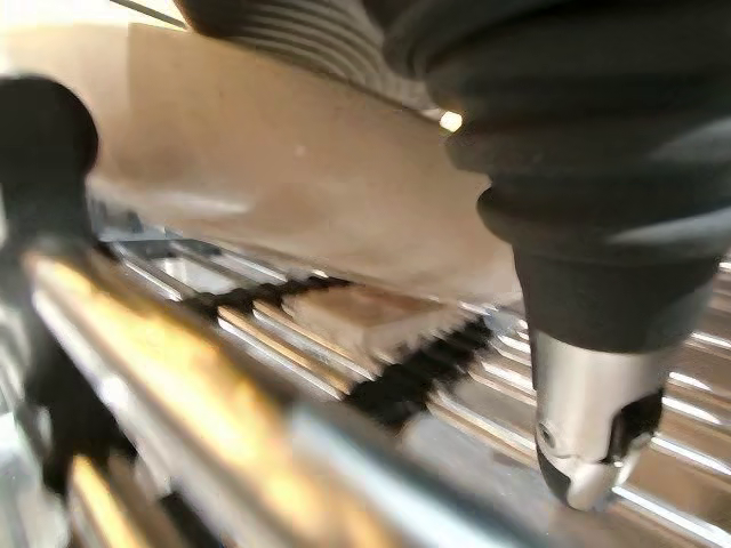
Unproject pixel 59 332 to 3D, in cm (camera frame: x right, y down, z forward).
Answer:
(-7.1, 0.9, 8.1)

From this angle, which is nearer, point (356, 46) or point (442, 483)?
point (442, 483)

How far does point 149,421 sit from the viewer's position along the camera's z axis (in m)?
0.067

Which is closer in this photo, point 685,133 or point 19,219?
point 685,133

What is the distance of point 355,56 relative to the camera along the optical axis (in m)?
0.086

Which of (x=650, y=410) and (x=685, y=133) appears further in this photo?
(x=650, y=410)

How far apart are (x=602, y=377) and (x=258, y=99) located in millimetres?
97

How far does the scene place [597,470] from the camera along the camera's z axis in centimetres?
7.9

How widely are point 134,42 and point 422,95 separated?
0.221 ft

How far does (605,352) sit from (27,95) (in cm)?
11.9

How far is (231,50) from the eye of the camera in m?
0.086

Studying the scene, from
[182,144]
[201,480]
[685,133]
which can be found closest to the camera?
[685,133]

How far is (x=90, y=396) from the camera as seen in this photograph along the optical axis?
8.9cm

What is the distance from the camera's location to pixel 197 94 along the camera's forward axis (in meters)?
0.083

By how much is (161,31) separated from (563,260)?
0.310 feet

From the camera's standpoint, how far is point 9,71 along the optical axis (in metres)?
0.075

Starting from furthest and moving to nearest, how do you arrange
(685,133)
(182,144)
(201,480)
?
(182,144), (201,480), (685,133)

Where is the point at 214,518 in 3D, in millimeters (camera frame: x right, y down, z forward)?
(-28, 40, 64)

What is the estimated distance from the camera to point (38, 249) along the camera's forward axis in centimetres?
7.9

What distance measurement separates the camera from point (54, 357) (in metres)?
0.084

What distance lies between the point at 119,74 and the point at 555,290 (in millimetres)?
100

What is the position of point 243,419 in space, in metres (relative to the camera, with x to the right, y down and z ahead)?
(-0.022, 0.021, 0.061)

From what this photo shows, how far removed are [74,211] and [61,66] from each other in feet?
0.104
